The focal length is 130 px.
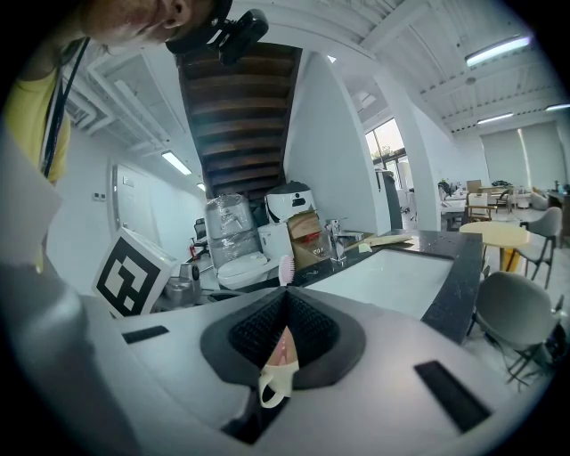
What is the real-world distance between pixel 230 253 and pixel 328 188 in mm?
1258

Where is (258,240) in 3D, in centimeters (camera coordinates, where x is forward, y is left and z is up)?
(151.3, 32.3, -18.3)

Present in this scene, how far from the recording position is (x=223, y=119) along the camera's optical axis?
1.366 metres

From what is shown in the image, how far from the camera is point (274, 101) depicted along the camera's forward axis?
1360mm

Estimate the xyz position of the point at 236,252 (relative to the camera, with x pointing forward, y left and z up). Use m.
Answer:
(1.355, 0.534, -0.301)

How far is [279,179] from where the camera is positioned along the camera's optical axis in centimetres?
248.1

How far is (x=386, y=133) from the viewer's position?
5033mm

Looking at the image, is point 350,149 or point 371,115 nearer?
point 350,149

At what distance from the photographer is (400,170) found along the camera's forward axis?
15.961ft

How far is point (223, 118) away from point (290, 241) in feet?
5.642

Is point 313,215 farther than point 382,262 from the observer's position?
Yes

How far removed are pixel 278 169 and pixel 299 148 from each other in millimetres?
726

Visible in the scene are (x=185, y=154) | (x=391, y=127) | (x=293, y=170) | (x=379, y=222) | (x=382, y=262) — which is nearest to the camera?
(x=382, y=262)

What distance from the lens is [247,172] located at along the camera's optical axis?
221.2 cm

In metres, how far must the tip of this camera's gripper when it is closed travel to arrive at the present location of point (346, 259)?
0.476

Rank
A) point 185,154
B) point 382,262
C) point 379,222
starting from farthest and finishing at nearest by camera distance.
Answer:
1. point 185,154
2. point 379,222
3. point 382,262

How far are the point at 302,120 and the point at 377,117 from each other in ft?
23.043

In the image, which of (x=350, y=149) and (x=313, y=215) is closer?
(x=350, y=149)

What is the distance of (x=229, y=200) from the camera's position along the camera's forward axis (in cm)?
138.2

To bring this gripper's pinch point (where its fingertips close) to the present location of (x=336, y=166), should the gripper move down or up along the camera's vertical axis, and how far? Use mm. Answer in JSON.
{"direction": "up", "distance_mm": 614}

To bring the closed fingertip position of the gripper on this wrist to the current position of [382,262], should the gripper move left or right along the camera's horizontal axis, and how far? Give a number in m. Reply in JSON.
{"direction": "right", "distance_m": 0.374}

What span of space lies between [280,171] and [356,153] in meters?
1.618

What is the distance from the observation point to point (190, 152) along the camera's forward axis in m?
2.472

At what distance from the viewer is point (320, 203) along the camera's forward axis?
161.3 centimetres

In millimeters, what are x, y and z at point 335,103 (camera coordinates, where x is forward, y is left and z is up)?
(934, -438, 1089)

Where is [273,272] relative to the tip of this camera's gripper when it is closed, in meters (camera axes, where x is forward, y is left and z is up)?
(1.021, 0.106, -0.366)

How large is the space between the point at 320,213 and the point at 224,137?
1.652 metres
